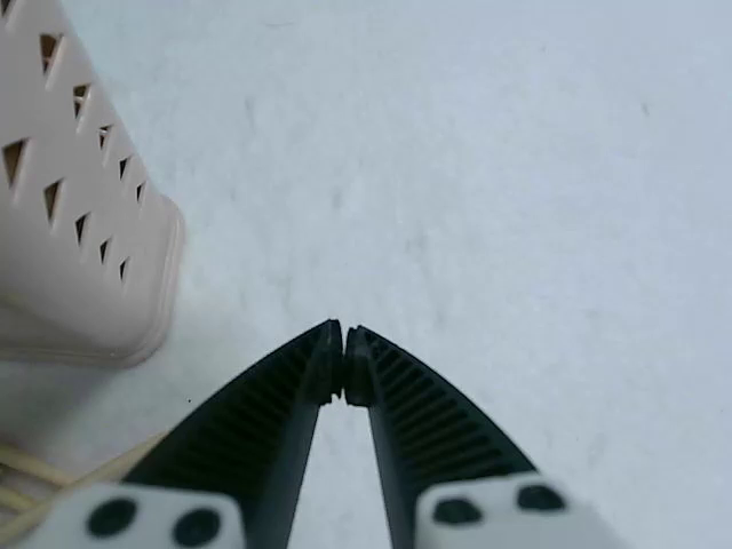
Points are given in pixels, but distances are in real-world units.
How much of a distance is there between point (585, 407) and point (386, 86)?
18.3cm

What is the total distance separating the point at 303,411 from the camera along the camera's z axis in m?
0.107

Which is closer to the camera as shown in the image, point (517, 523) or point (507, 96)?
point (517, 523)

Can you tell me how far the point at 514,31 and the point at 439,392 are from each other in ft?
0.833

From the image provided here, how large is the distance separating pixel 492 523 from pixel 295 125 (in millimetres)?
220

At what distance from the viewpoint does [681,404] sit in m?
0.220

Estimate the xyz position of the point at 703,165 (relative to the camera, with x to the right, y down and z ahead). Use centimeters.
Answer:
(16.9, -5.7, 26.8)

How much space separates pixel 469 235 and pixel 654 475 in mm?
125

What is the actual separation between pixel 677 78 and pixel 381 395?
0.281 metres

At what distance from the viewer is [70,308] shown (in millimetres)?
151

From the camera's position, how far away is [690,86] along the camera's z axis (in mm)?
288

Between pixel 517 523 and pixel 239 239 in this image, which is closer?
pixel 517 523

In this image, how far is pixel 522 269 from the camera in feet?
0.777

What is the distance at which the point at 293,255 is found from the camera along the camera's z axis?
0.230m

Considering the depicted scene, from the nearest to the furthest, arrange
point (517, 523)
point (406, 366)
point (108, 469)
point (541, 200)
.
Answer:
point (517, 523) → point (406, 366) → point (108, 469) → point (541, 200)

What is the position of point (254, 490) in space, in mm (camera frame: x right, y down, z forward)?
(-19, 34, 82)

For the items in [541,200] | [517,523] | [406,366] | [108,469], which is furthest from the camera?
[541,200]

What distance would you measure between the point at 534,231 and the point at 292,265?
0.376ft

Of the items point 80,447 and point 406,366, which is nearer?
point 406,366

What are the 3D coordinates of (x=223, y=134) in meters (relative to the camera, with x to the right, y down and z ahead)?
(-0.074, -0.068, 0.250)

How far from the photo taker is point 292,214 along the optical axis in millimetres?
237

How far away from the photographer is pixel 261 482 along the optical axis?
8.4cm

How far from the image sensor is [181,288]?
0.722 ft
